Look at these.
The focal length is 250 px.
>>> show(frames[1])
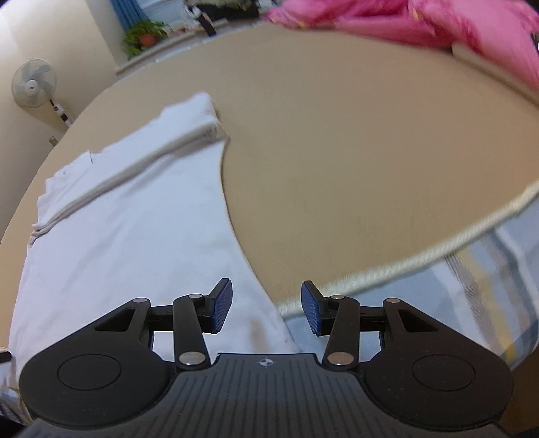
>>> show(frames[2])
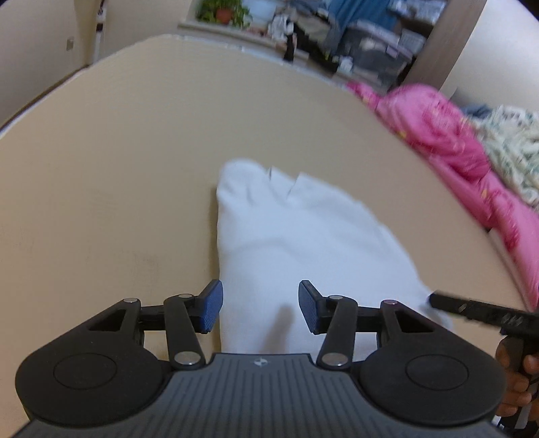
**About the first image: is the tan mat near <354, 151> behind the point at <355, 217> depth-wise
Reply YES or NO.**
YES

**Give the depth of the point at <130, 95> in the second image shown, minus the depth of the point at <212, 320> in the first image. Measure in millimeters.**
371 mm

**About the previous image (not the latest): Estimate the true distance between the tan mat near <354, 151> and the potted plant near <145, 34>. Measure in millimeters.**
2575 mm

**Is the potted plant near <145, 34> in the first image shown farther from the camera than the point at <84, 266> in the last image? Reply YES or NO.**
YES

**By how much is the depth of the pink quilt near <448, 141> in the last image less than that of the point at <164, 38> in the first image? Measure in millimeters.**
877 mm

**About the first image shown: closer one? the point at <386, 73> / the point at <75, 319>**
the point at <75, 319>

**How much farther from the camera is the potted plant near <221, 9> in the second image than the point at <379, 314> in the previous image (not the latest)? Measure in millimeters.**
1510 mm

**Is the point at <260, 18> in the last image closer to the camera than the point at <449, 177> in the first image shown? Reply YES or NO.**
NO

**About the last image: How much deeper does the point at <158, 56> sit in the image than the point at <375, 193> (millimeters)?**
202 mm

